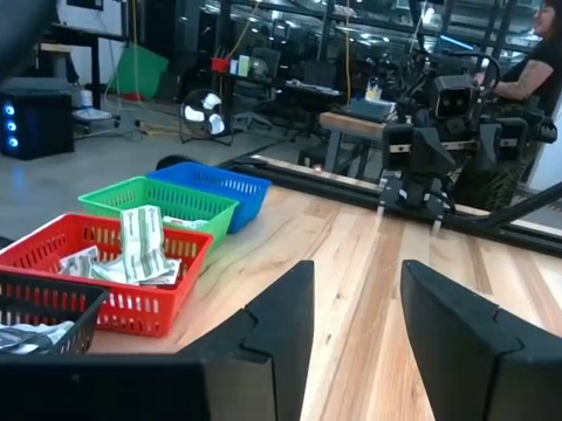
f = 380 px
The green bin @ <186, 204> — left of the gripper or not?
yes
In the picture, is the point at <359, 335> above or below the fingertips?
below
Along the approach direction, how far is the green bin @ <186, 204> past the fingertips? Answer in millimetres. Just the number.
388
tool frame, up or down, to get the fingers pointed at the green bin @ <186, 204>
down
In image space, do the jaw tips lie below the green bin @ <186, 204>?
yes
